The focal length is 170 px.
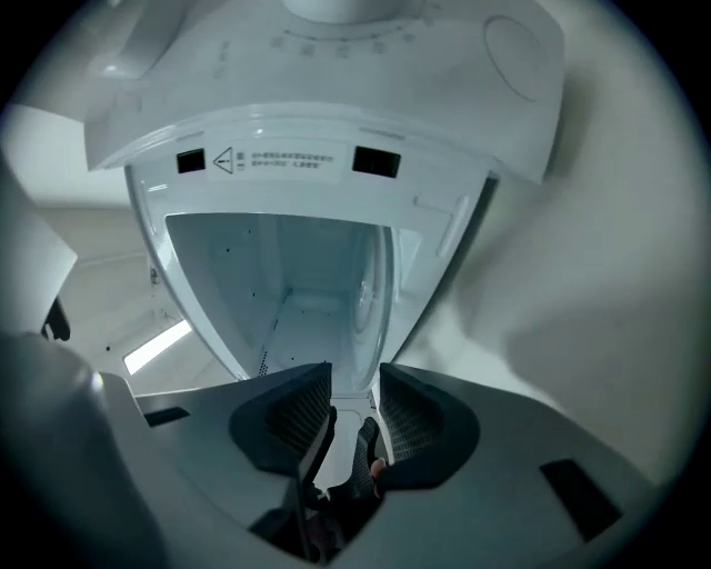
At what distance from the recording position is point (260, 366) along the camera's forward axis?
24.7 cm

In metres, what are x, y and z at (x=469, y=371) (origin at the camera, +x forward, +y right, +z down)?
(0.091, 0.075, 0.059)

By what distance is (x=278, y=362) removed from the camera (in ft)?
0.900

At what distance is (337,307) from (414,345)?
25.8cm

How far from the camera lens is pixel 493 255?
0.264 ft

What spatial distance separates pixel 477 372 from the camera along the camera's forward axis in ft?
0.278

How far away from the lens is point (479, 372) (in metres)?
0.083

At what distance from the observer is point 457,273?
114 mm

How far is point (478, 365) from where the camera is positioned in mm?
84

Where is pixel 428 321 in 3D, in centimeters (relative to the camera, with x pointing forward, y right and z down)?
(14.9, 6.7, 3.6)

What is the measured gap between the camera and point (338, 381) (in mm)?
277

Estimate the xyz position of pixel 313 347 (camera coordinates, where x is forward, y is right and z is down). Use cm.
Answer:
(31.7, -8.5, 12.8)

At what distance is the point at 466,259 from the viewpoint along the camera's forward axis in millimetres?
106

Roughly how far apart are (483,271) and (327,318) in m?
0.336
